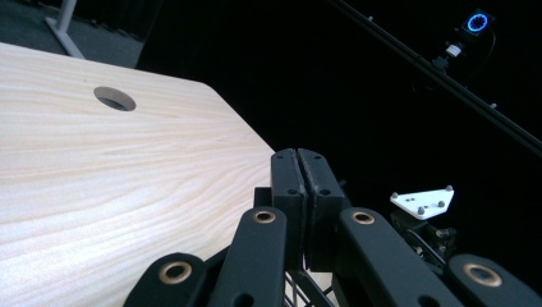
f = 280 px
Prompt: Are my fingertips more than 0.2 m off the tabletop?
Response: no

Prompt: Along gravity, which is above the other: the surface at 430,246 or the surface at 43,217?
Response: the surface at 430,246

